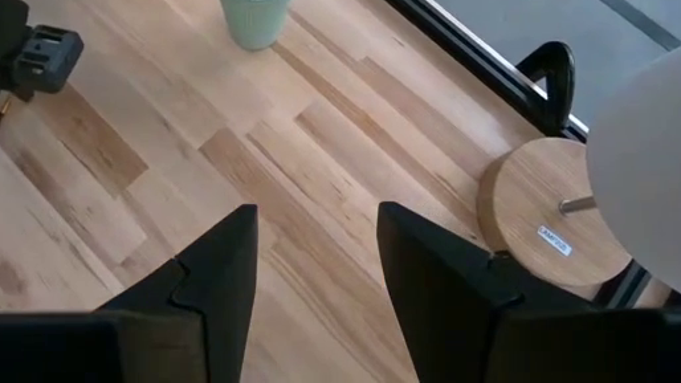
**Question:** Compute the distance along the gripper's forward axis from the finger tips to the green cup. Report lengths in inches. A rough figure will do. Don't use digits.
**Answer:** twelve inches

**Question:** up or down in the cam view to aim at the green cup
**Answer:** up

**Question:** Is the green cup sitting left or right of the fingertips?
**Answer:** left

